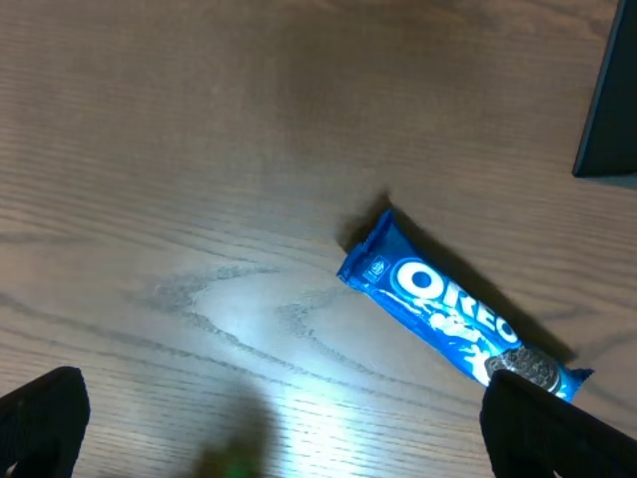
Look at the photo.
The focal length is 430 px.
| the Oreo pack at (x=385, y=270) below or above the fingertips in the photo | Above. |
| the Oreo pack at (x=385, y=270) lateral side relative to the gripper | Right. |
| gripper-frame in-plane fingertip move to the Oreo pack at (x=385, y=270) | Right 2.6 inches and down 2.5 inches. |
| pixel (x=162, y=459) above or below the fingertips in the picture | Below. |
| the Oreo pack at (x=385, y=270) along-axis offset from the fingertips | 6.4 inches. |
